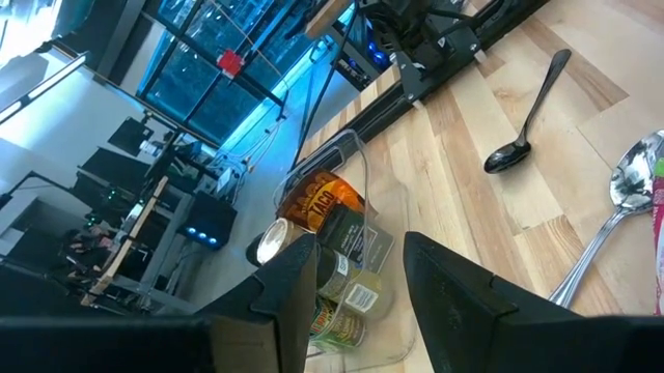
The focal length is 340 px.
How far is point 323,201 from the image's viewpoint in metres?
0.420

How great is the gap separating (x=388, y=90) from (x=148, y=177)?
3.786m

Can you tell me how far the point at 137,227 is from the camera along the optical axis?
3298 millimetres

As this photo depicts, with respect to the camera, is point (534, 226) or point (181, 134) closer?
point (534, 226)

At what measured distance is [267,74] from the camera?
4.718 m

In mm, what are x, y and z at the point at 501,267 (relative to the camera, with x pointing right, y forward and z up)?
(145, 289, -68)

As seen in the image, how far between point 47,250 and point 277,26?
360.8 centimetres

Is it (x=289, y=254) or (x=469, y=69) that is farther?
(x=469, y=69)

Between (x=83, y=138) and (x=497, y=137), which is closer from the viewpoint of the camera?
(x=497, y=137)

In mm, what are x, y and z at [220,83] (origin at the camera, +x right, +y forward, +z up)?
(-1587, 4683, 1490)

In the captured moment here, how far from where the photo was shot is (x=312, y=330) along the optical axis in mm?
332

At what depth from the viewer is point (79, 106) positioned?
3.933 meters

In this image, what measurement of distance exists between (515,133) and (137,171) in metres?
4.020

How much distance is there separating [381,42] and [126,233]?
3.538 meters

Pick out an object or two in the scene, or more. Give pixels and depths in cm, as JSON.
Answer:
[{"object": "black spoon", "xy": [529, 114], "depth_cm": 35.3}]

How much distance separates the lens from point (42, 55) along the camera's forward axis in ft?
12.336

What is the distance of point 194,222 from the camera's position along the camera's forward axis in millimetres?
3557

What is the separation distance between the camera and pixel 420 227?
0.388 meters
